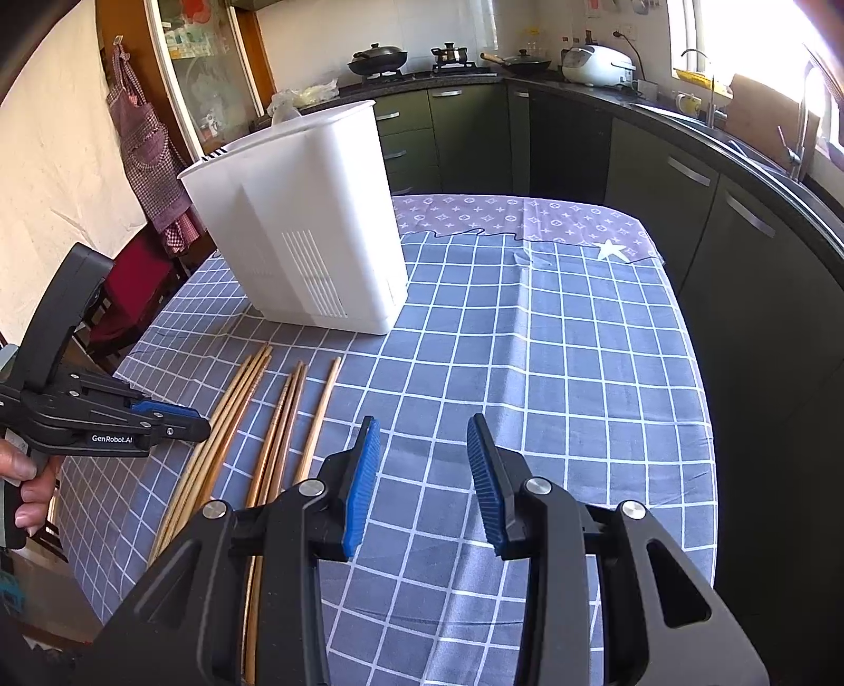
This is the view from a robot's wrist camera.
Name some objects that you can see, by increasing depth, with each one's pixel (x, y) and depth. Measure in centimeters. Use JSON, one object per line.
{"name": "white plastic bin", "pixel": [300, 211], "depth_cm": 16.4}
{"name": "wooden chopstick", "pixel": [303, 472], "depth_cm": 17.8}
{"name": "wooden chopstick", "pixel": [188, 472], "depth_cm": 18.3}
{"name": "clear plastic bag", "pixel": [312, 95], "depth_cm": 129.9}

